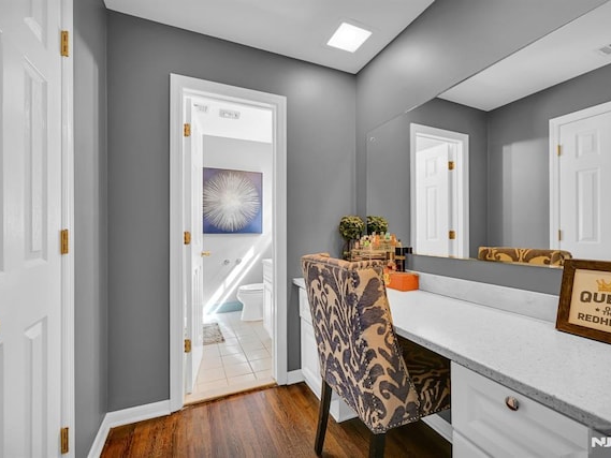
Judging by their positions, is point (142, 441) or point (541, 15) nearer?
point (541, 15)

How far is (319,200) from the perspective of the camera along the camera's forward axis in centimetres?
243

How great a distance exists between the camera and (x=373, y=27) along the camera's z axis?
6.53ft

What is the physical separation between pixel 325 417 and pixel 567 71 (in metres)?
1.88

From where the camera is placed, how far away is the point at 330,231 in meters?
2.47

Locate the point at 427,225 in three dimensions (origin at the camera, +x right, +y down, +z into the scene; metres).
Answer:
(0.77, -0.02, 1.87)

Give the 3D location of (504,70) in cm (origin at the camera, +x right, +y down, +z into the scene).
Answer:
(94, -75, 140)

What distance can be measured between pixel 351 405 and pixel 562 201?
3.94ft

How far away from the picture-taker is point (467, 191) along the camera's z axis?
1599 mm

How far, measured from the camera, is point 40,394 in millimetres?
1031

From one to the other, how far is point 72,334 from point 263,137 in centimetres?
342

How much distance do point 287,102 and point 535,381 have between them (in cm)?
220

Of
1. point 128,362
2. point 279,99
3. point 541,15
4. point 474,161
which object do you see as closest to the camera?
point 541,15

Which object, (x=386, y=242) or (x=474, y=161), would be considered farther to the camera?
(x=386, y=242)

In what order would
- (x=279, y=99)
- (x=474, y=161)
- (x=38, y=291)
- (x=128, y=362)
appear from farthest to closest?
(x=279, y=99), (x=128, y=362), (x=474, y=161), (x=38, y=291)

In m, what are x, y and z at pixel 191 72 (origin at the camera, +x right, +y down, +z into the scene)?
(-0.76, -1.05, 2.04)

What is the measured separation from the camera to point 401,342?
1.50 metres

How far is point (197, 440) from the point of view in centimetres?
170

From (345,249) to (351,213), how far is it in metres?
0.31

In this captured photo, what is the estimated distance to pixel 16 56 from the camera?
0.91m

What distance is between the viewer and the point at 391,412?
1134 millimetres

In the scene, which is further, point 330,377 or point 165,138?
point 165,138

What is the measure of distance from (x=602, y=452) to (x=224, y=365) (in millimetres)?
2476
